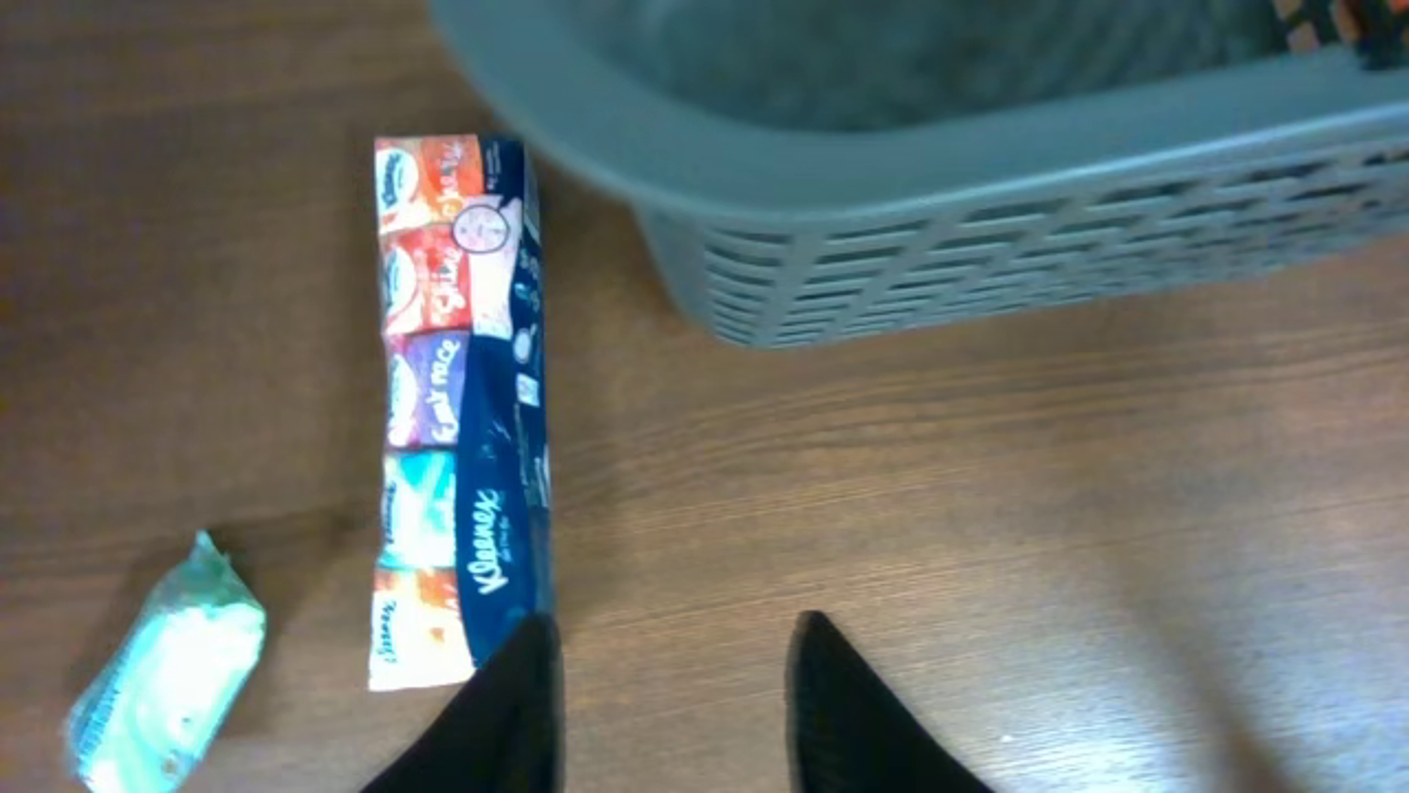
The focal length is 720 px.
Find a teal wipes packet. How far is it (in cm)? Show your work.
Position in the image: (148, 712)
Endpoints: (123, 644), (225, 713)
Span in the image = √((225 − 123)² + (713 − 644)²) = 123 px
Physical span ≈ 5.6 cm
Distance from the camera = focal length × physical span ÷ span in the image = 720 × 5.6 ÷ 123 = 32.8 cm
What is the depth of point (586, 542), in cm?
37.7
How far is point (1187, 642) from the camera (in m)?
0.370
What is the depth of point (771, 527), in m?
0.379
